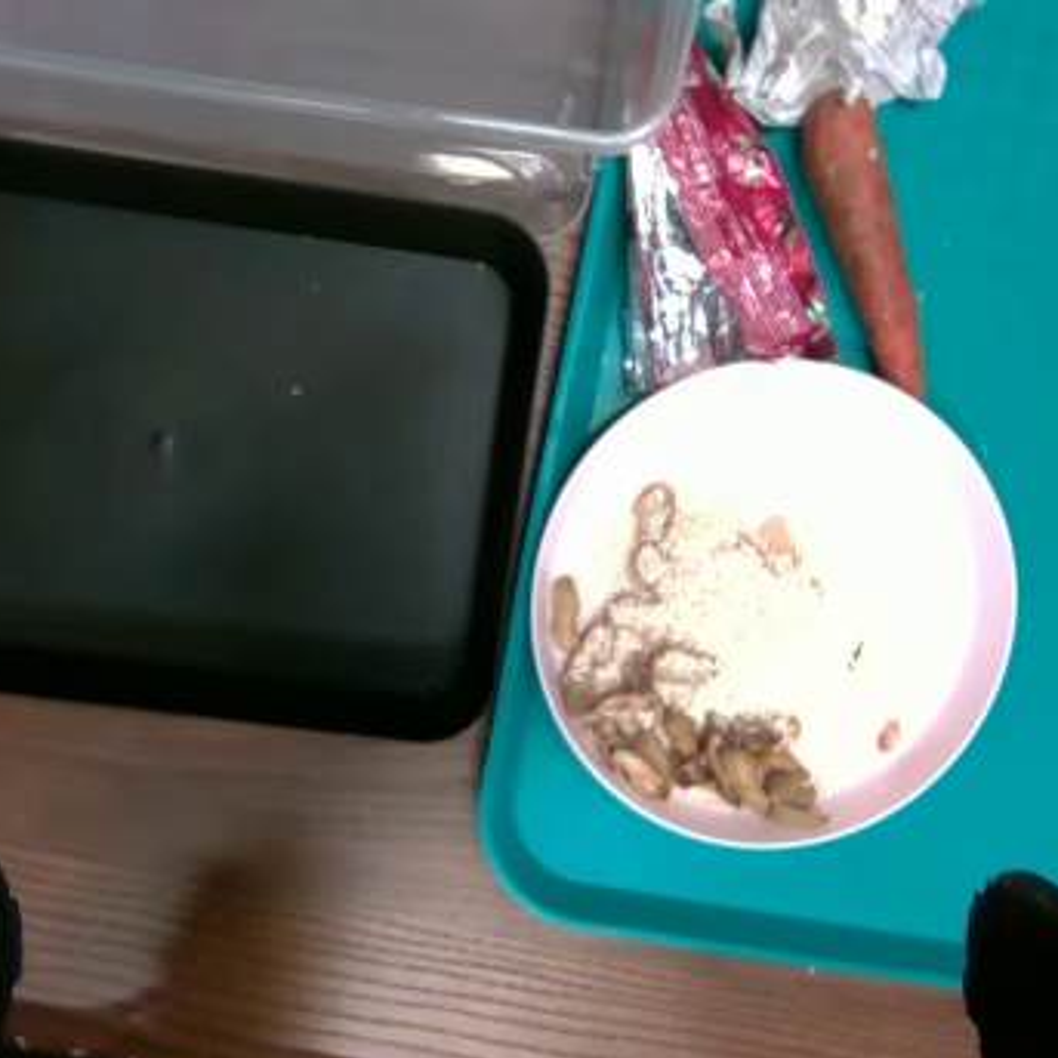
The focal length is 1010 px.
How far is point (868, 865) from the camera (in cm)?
41.3
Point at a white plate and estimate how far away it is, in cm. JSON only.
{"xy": [791, 442], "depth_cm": 38.3}
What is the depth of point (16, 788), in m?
0.387
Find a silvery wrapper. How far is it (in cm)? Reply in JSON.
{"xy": [834, 44], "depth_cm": 34.7}
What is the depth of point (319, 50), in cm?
36.5
